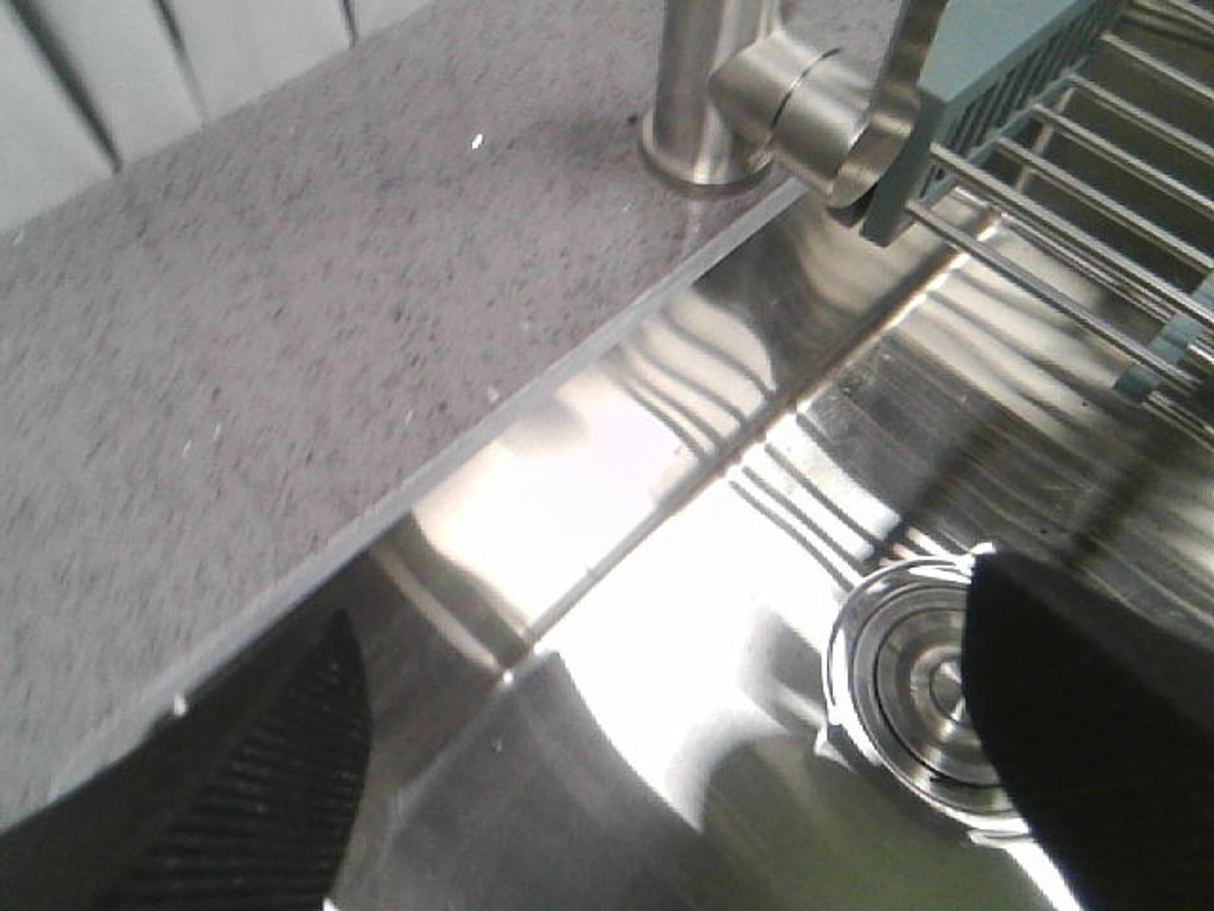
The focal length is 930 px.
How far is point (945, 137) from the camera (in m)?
0.32
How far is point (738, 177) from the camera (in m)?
0.34
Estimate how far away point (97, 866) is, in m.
0.06
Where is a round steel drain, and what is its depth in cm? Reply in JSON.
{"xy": [896, 693], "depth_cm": 48.0}
